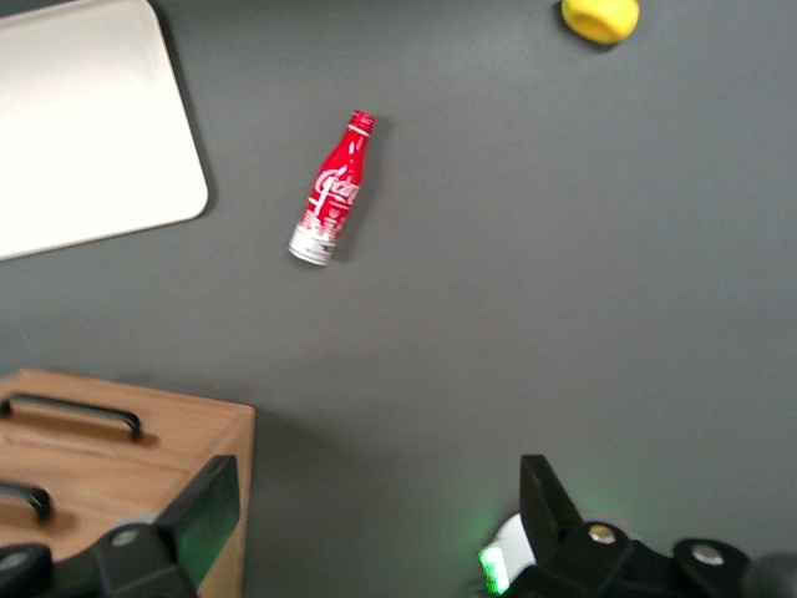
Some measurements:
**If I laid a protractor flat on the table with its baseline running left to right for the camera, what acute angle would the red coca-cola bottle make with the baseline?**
65 degrees

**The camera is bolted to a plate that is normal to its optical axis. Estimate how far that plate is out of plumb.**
76 degrees

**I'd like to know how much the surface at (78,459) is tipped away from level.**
89 degrees

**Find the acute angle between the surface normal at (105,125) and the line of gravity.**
0 degrees

